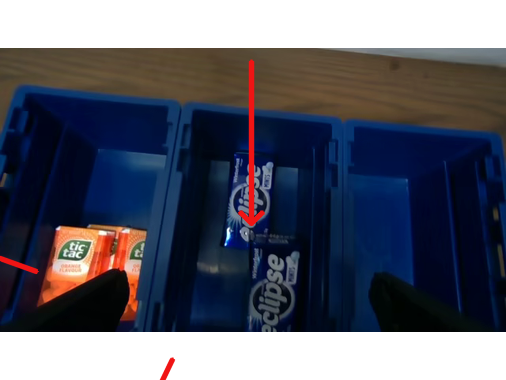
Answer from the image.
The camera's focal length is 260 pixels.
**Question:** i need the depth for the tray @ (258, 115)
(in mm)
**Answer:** 160

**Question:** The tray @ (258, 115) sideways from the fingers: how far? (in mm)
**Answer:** 2 to the right

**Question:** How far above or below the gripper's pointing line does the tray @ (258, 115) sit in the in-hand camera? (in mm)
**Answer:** 40 up

